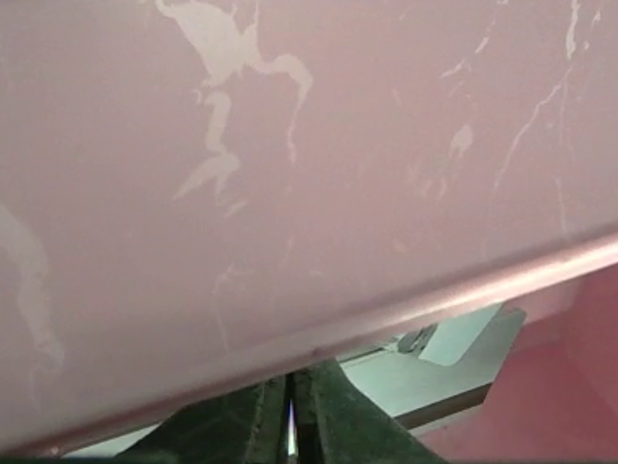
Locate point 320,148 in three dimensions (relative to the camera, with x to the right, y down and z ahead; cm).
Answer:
(0.1, -1.0, 8.2)

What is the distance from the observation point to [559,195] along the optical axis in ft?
0.261

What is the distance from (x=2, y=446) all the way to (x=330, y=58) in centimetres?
6.0

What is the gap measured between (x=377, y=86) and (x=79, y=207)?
40mm

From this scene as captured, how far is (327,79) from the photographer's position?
0.090 metres

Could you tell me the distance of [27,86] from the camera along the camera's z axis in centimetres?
8.5

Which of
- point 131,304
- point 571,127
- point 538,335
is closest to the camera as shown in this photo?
point 131,304

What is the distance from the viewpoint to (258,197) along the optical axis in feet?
0.251

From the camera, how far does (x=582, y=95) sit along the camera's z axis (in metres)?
0.091

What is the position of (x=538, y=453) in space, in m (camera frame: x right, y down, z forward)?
(0.068, 0.066, 0.209)

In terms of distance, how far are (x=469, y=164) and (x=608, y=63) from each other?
0.100 ft

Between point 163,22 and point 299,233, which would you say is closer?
point 299,233

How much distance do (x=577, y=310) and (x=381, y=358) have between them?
8.7 centimetres

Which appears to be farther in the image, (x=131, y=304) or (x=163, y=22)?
(x=163, y=22)

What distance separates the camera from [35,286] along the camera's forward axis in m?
0.067

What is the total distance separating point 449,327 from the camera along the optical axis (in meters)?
0.164

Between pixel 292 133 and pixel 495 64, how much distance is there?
0.101 feet

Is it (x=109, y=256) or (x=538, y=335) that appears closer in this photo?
(x=109, y=256)

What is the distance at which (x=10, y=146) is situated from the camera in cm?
7.9

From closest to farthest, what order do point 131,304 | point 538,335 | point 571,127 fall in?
point 131,304, point 571,127, point 538,335

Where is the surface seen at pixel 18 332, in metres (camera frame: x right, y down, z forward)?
(-0.027, 0.009, 0.064)

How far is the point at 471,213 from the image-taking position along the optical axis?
77mm

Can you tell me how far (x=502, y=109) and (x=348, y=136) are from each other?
0.067 ft
